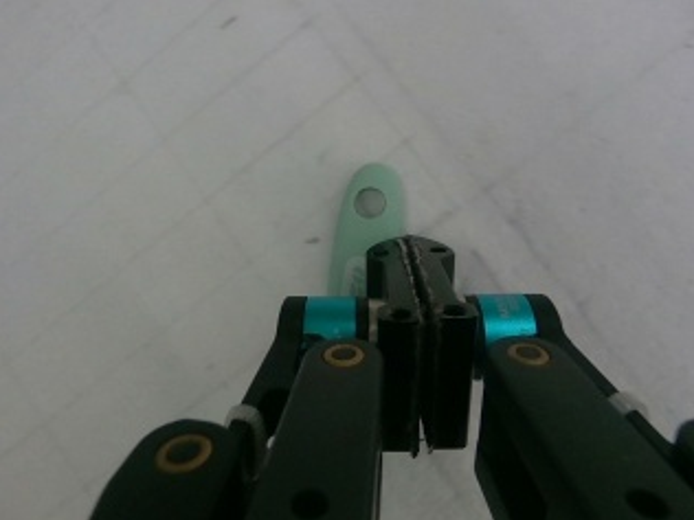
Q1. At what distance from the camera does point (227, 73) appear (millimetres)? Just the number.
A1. 120

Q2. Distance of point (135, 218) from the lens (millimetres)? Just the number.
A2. 124

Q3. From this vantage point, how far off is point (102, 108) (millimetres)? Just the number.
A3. 126

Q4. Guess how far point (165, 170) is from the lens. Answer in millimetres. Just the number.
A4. 122

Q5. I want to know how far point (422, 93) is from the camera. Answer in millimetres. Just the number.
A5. 112

